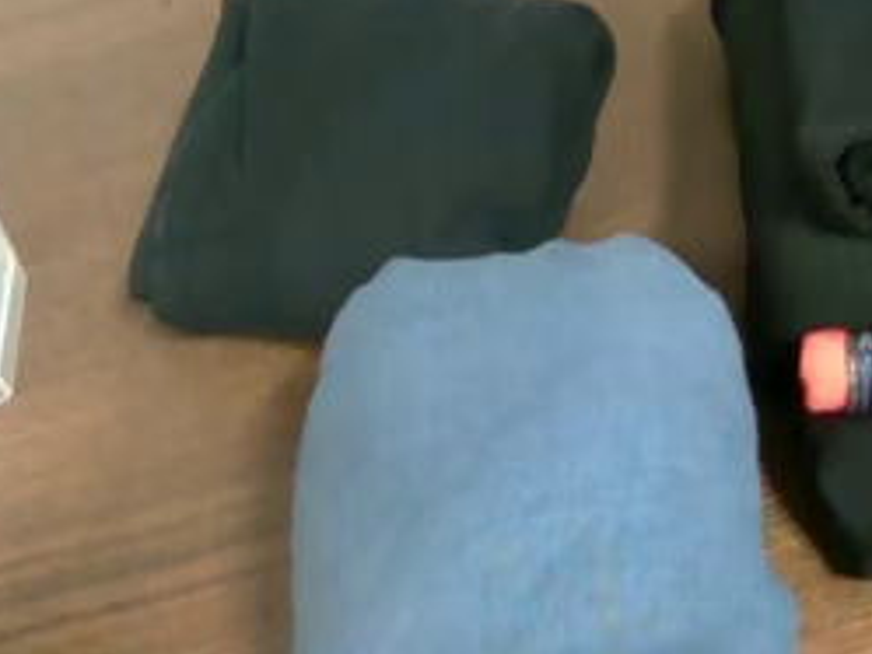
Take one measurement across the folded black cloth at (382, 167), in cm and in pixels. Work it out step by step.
Physical size ≈ 10.9 cm
Edge pixels: (185, 114), (567, 217)
Apparent size = √((567 - 185)² + (217 - 114)²) = 396 px
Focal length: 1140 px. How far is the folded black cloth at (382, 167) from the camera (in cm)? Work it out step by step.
Depth = focal length × physical size / apparent size = 1140 × 10.9 / 396 = 31.4 cm
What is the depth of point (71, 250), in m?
0.362
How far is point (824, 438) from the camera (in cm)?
25.0
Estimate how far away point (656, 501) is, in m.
0.195
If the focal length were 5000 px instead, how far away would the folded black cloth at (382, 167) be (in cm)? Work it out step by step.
Depth = focal length × physical size / apparent size = 5000 × 10.9 / 396 = 137.6 cm
